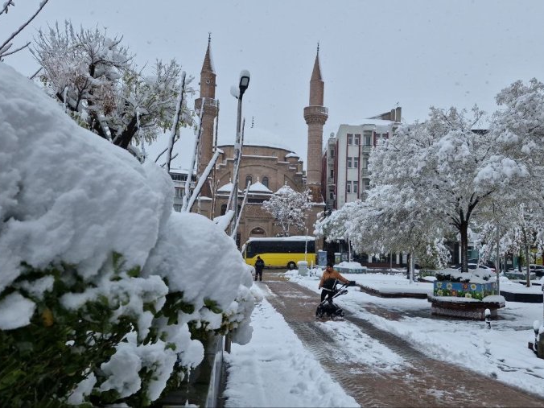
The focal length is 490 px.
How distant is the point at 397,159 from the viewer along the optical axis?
48.9 ft

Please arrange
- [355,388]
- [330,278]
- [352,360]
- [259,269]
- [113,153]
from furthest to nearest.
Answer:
[259,269], [330,278], [352,360], [355,388], [113,153]

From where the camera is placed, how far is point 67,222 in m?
2.05

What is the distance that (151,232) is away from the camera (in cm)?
235

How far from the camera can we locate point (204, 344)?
560cm

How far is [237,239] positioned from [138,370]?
5535 centimetres

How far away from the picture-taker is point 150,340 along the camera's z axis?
3341mm

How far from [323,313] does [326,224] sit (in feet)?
77.1

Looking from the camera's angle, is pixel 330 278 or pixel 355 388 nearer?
pixel 355 388

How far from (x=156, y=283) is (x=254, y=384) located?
4369 millimetres

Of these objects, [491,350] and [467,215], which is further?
[467,215]

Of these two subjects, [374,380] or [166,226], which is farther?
[374,380]

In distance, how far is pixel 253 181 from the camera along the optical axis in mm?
64362

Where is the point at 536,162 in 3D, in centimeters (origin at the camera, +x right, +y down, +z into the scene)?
(741, -115, 1325)

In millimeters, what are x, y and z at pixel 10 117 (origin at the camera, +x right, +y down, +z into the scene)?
(-1061, -351, 2048)

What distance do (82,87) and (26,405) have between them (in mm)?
8502

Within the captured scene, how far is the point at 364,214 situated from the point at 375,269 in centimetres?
3147

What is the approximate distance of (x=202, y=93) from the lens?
55.2 m

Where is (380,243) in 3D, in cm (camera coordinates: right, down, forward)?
(376, 137, 1669)

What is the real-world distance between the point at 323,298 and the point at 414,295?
788 centimetres

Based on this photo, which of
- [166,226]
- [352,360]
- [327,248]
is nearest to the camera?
[166,226]

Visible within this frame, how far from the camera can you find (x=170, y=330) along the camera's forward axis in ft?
9.57

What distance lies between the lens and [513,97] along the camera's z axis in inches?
537
